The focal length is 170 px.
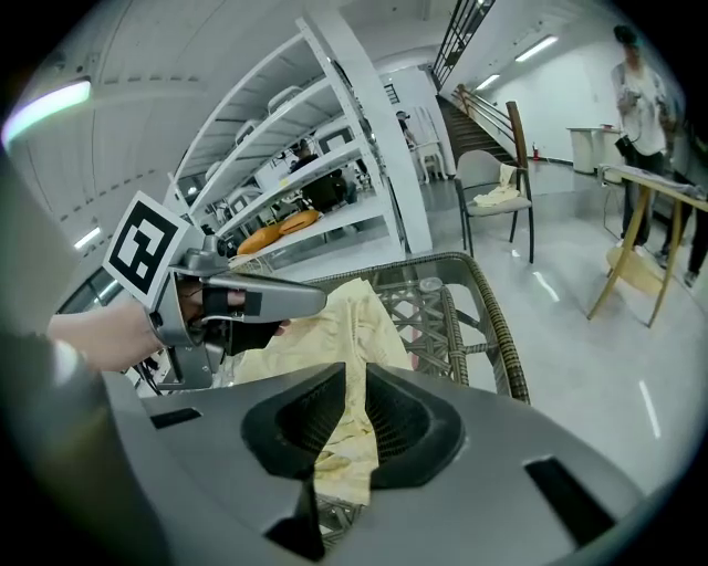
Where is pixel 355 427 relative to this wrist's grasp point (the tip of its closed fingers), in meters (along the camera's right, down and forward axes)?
(0.008, 0.068, 0.007)

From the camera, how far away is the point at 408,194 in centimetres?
128.1

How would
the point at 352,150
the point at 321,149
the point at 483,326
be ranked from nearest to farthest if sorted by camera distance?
the point at 483,326
the point at 352,150
the point at 321,149

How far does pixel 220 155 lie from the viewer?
1365 mm

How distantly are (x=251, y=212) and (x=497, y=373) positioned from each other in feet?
5.87

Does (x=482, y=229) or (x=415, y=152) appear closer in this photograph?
(x=482, y=229)

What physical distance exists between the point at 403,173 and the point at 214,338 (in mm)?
1513

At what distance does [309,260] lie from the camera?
2.05 meters

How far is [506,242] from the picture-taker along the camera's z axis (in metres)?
1.13

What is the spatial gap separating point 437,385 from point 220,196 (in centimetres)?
249.0

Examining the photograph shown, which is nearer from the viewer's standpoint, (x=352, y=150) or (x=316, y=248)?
(x=352, y=150)

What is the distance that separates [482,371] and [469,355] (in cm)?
2.1

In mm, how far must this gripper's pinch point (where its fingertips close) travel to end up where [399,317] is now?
133

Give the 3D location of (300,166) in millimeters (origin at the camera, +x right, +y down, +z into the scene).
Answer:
(-588, -1253, 1556)

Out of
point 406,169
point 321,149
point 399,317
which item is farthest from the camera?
point 406,169

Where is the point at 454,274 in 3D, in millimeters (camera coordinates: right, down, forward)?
(151, -11, 233)

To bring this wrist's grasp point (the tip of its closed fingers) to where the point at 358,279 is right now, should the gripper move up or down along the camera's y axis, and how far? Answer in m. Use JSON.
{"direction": "up", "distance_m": 0.057}

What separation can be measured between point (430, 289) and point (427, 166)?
3866mm

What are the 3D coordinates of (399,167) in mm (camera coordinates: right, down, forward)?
(363, -920, 1167)

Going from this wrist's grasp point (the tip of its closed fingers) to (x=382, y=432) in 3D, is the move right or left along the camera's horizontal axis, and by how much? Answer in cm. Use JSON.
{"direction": "right", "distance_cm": 2.3}

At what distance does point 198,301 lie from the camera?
0.333ft

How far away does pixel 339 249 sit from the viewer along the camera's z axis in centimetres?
191.8

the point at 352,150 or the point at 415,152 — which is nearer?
the point at 352,150

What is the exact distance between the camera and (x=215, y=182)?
1124 mm

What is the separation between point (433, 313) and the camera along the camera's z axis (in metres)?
0.20

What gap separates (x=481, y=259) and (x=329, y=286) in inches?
52.05

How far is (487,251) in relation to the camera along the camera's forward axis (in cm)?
115.9
